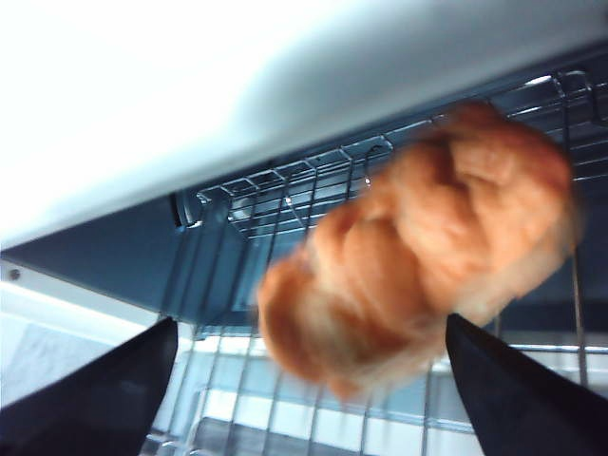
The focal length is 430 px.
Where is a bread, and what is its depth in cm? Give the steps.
Location: (427, 257)
Edges: (284, 369), (557, 146)
Size in pixels = √((557 − 284)² + (369 − 146)²) = 353 px
Physical size ≈ 10.8 cm
Depth = focal length × physical size ÷ size in pixels = 430 × 10.8 ÷ 353 = 13.2 cm
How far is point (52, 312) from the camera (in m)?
0.23
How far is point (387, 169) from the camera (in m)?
0.15
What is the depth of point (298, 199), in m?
0.31
